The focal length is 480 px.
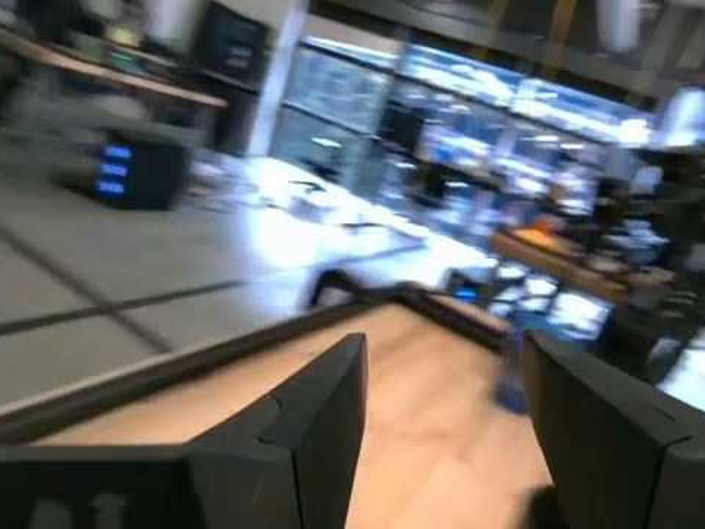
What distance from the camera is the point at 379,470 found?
427 mm

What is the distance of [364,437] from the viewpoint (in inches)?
18.38

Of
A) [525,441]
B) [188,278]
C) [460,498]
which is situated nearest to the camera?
[460,498]

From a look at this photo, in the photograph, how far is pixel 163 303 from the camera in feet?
7.422

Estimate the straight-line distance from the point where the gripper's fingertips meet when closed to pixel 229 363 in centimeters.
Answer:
43.6

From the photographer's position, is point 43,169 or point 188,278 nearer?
point 188,278

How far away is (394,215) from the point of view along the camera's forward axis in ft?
16.164

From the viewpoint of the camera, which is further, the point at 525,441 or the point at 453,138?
the point at 453,138

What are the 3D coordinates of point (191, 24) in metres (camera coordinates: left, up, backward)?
(1.164, 1.754, -3.594)

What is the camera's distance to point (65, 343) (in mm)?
1798

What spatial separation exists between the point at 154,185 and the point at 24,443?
3204 millimetres

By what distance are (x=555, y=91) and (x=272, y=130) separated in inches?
122.20

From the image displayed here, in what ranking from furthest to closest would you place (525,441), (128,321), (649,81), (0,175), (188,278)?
(649,81) > (0,175) > (188,278) > (128,321) > (525,441)

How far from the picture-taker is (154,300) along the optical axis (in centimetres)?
227.7

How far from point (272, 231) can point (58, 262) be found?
167.0 centimetres

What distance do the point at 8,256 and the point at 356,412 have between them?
104.95 inches

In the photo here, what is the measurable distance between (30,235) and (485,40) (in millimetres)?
4115

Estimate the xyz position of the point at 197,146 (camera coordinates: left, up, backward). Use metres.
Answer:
(1.058, 0.815, -3.396)

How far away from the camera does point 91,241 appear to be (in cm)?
267.4

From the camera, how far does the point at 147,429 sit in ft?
1.290

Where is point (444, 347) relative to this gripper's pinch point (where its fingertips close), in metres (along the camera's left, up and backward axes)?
(-0.124, -0.110, -0.626)

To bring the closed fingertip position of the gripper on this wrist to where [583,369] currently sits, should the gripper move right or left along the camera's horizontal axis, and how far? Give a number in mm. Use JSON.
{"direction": "right", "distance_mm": 20}

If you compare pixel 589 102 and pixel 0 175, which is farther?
pixel 589 102

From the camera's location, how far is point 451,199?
464.2 centimetres

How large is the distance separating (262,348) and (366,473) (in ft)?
0.660

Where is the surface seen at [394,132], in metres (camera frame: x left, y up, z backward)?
(-0.402, 1.235, -4.465)

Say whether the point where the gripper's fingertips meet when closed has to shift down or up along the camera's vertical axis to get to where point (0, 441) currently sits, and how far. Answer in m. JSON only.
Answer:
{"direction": "down", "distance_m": 0.099}
